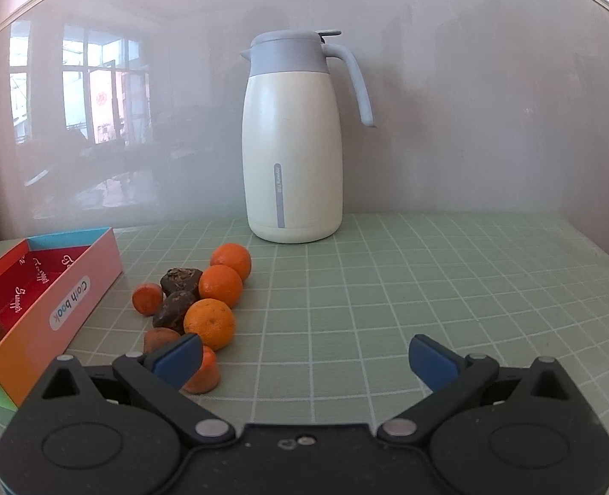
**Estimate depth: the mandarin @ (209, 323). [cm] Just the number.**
21.5

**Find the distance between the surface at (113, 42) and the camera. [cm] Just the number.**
39.5

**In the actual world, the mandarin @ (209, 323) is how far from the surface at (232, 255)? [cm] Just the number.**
10.0

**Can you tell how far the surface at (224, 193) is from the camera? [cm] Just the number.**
50.7

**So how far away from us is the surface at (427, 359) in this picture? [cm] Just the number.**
10.9

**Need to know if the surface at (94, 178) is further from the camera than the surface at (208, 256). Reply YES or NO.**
YES.

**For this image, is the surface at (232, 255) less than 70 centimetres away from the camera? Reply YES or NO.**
YES.

